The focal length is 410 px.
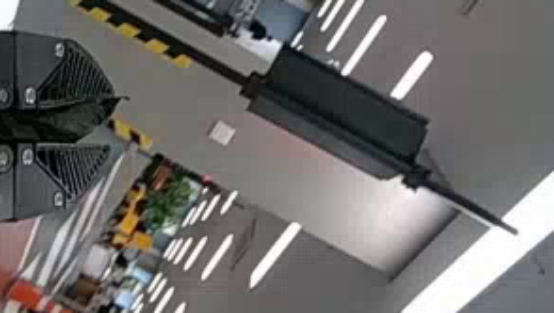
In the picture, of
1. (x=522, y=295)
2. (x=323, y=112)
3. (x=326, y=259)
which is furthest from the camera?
(x=326, y=259)

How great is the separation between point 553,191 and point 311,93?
1327mm

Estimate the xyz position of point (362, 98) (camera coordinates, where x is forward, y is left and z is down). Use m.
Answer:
(1.693, -0.345, -0.237)

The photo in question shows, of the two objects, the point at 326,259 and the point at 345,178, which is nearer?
the point at 345,178

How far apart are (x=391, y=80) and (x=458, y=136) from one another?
180.5cm

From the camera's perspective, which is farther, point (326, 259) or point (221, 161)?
point (326, 259)

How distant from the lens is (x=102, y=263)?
8.22m

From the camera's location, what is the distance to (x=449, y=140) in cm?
315.1

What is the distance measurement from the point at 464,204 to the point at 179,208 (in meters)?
8.30

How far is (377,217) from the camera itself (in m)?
2.61

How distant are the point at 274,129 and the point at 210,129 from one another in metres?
0.38

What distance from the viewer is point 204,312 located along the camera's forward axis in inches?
269.14

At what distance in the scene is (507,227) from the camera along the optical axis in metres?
1.79

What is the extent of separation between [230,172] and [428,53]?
267.2 cm

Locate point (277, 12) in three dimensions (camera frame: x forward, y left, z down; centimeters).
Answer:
(1087.6, -1.7, -392.3)

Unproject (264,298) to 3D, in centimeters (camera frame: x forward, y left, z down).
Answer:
(483.7, 15.5, 163.6)

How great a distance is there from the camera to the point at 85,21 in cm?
211.9

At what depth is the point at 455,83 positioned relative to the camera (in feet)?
11.34

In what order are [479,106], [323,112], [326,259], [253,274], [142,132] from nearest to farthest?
[323,112] → [142,132] → [479,106] → [326,259] → [253,274]

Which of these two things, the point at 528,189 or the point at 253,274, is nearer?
the point at 528,189

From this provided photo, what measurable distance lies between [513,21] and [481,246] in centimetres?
178.7

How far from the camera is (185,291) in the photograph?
769.4 cm

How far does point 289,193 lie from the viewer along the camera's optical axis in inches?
100.38
